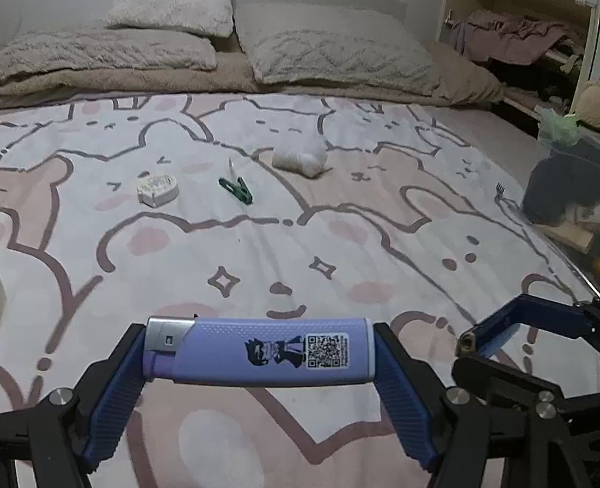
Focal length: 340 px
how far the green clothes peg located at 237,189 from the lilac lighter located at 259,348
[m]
approximately 0.317 m

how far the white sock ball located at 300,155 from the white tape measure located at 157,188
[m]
approximately 0.209 m

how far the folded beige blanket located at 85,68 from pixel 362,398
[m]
approximately 0.891 m

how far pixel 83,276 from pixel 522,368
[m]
approximately 0.421 m

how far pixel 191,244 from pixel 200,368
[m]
approximately 0.234 m

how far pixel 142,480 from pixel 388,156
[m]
approximately 0.597 m

